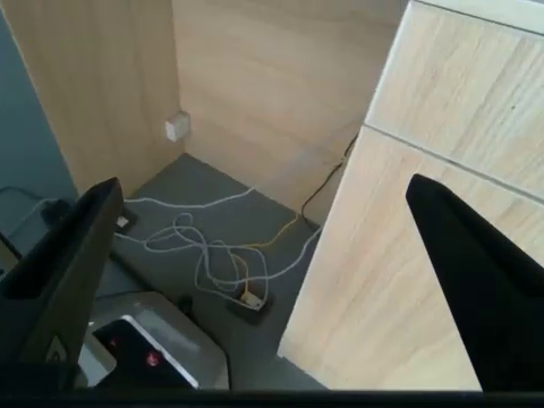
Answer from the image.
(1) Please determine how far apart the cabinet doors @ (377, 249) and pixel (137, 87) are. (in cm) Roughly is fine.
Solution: I get 93 cm.
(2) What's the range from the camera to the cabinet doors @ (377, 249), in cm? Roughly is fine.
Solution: 55 cm from the camera.
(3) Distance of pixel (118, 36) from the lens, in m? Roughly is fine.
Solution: It's about 0.99 m away.
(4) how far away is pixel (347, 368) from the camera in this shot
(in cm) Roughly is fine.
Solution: Pixel (347, 368) sits about 87 cm away.
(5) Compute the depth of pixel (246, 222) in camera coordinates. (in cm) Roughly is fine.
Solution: 136 cm.
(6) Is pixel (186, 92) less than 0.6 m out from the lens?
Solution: No
